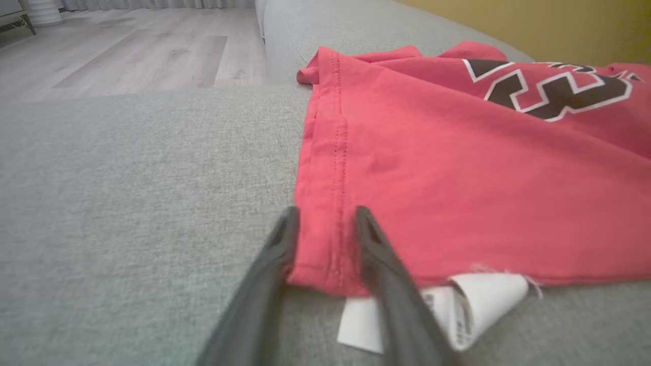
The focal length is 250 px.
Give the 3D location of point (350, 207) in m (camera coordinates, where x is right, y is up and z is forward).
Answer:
(0.011, -0.006, 0.113)

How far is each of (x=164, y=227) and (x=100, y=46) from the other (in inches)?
84.73

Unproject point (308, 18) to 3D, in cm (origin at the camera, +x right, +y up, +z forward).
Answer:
(-4.1, 43.5, 60.3)

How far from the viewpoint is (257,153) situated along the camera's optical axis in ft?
0.420

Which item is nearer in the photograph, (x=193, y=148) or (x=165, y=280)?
(x=165, y=280)

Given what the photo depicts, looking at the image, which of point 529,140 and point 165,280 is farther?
point 529,140

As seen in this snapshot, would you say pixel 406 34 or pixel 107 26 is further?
pixel 107 26

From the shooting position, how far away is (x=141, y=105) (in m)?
0.171

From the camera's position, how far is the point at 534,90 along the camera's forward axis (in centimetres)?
16.7

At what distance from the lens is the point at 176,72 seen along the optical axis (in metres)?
1.208

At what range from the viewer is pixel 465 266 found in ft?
0.322

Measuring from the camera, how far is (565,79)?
157 millimetres

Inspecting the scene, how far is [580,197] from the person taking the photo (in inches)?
4.84

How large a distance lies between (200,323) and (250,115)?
128 mm

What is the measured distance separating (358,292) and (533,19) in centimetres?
80.6

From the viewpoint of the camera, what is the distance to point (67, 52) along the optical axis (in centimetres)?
138.8

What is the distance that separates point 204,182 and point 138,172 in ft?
0.110

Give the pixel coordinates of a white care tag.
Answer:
(473, 300)
